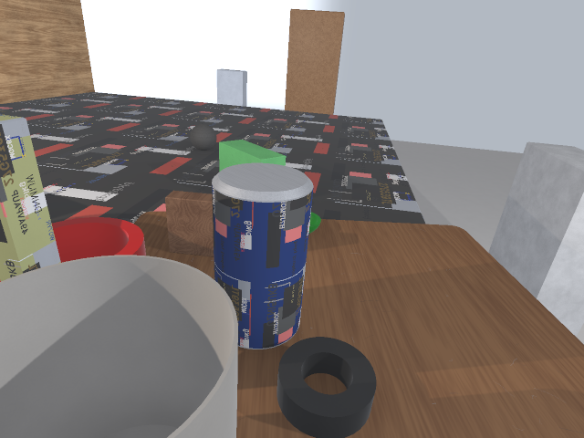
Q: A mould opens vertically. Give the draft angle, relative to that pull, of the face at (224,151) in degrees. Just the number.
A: 0
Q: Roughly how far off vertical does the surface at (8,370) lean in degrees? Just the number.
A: 1
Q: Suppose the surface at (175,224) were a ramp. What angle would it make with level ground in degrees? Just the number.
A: 90
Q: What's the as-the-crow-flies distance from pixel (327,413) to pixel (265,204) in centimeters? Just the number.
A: 12.0
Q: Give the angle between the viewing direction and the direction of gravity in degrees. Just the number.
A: 65
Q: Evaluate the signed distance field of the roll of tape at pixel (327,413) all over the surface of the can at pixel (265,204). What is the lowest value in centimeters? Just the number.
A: 1.6
